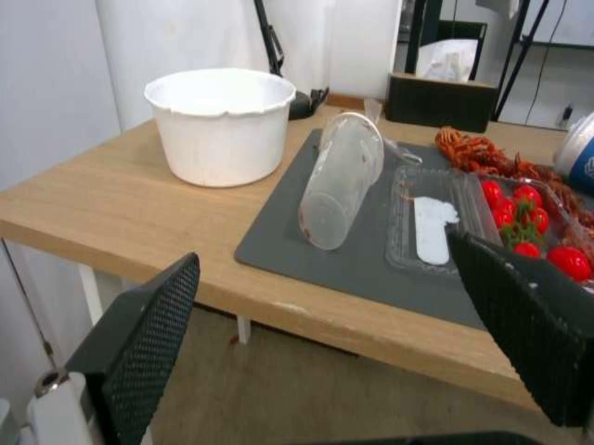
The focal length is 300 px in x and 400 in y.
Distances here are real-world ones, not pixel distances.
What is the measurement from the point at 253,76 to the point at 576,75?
2.96m

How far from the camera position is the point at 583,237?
32.4 cm

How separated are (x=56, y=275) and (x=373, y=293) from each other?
1.19 meters

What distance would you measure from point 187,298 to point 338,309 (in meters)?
0.19

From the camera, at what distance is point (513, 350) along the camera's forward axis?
0.286 ft

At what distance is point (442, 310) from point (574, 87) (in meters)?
3.07

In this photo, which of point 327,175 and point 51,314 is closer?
point 327,175

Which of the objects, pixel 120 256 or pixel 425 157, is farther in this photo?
pixel 425 157

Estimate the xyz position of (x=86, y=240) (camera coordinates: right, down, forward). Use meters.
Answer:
(-0.236, 0.012, 0.337)

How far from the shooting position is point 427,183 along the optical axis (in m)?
0.45

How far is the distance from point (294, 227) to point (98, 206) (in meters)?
0.26

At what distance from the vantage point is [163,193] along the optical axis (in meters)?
0.42

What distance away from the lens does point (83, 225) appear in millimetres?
359

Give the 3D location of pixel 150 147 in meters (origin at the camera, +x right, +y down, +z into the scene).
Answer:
(-0.262, -0.107, 0.543)

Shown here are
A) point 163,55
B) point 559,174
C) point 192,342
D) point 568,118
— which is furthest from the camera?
point 568,118

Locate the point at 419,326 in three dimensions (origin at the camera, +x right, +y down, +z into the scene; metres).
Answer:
(0.109, 0.066, 0.264)

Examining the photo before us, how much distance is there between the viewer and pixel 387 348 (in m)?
0.26

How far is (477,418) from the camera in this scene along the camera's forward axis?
1040 millimetres

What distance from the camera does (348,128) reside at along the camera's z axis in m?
0.38

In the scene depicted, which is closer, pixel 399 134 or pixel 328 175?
pixel 328 175

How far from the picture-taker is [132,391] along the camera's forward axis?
0.08 metres

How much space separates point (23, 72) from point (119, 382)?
1004 mm

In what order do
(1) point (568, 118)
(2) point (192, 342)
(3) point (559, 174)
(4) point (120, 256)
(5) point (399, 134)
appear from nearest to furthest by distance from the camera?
1. (4) point (120, 256)
2. (3) point (559, 174)
3. (5) point (399, 134)
4. (2) point (192, 342)
5. (1) point (568, 118)
